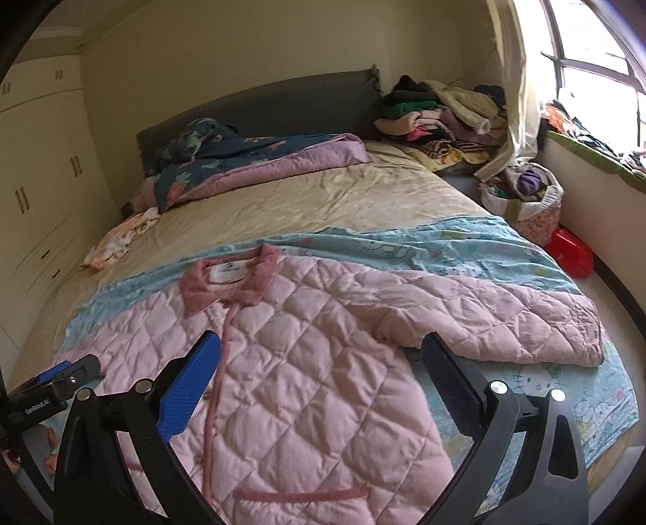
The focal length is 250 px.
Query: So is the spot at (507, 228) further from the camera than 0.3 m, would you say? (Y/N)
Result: Y
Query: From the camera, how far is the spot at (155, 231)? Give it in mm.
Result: 994 mm
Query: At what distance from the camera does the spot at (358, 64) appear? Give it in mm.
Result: 1608 mm
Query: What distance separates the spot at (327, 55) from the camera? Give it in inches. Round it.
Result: 61 in
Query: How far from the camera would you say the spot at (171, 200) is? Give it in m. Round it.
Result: 1.17 m
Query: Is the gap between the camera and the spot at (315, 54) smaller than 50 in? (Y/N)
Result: N
